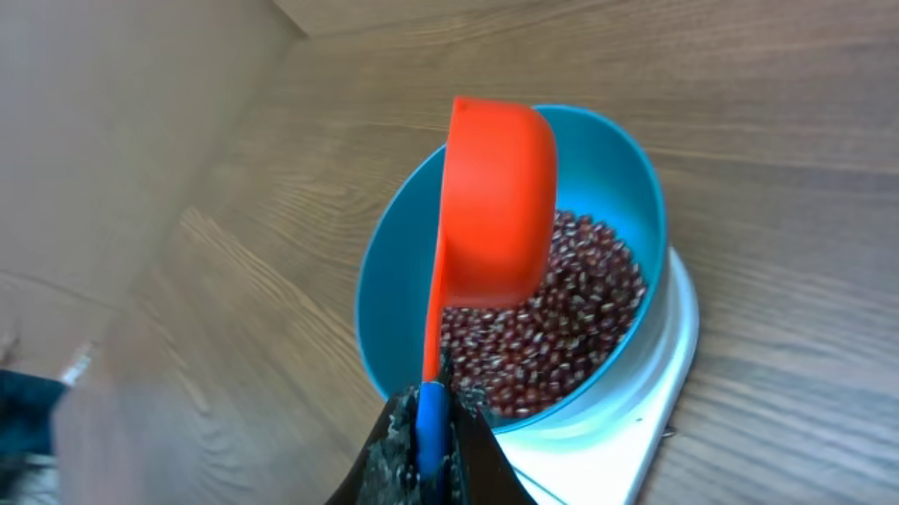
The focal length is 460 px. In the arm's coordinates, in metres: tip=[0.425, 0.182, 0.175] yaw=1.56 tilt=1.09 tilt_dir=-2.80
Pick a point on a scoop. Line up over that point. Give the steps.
Scoop: pixel (497, 194)
Going straight down, the gripper lands at: (640, 483)
Error right in the image: about 0.018 m, after correcting for the viewing angle (in raw pixels, the point is left of the landing spot)
Error up in the image: about 0.047 m
Image right, in the arm's axes = (cos(yaw), sin(yaw)) = (cos(1.56), sin(1.56)) = (0.011, 1.000)
Image up, in the arm's axes = (-sin(yaw), cos(yaw)) = (-1.000, 0.011)
Move = error right * image right + error up * image up = 0.018 * (0.011, 1.000) + 0.047 * (-1.000, 0.011) = (-0.047, 0.019) m
Goal = tip + move = (0.425, 0.182) + (-0.047, 0.019) = (0.378, 0.201) m
Distance to move = sqrt((-0.047)^2 + 0.019^2) = 0.051 m
Lined up already (within 0.02 m)? 0.051 >= 0.02, so no
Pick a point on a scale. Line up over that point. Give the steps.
Scale: pixel (582, 460)
Going straight down, the gripper lands at: (640, 483)
Error right in the image: about -0.025 m
Error up in the image: about 0.011 m
Image right, in the arm's axes = (cos(yaw), sin(yaw)) = (cos(1.56), sin(1.56)) = (0.011, 1.000)
Image up, in the arm's axes = (-sin(yaw), cos(yaw)) = (-1.000, 0.011)
Move = error right * image right + error up * image up = -0.025 * (0.011, 1.000) + 0.011 * (-1.000, 0.011) = (-0.011, -0.025) m
Goal = tip + move = (0.425, 0.182) + (-0.011, -0.025) = (0.414, 0.157) m
Distance to move = sqrt((-0.011)^2 + (-0.025)^2) = 0.027 m
Lined up already (within 0.02 m)? 0.027 >= 0.02, so no
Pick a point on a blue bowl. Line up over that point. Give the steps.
Blue bowl: pixel (610, 188)
Going straight down, the gripper lands at: (640, 483)
Error right in the image: about 0.024 m, after correcting for the viewing angle (in raw pixels, the point is left of the landing spot)
Error up in the image: about 0.137 m
Image right, in the arm's axes = (cos(yaw), sin(yaw)) = (cos(1.56), sin(1.56)) = (0.011, 1.000)
Image up, in the arm's axes = (-sin(yaw), cos(yaw)) = (-1.000, 0.011)
Move = error right * image right + error up * image up = 0.024 * (0.011, 1.000) + 0.137 * (-1.000, 0.011) = (-0.137, 0.026) m
Goal = tip + move = (0.425, 0.182) + (-0.137, 0.026) = (0.288, 0.208) m
Distance to move = sqrt((-0.137)^2 + 0.026^2) = 0.139 m
Lined up already (within 0.02 m)? 0.139 >= 0.02, so no
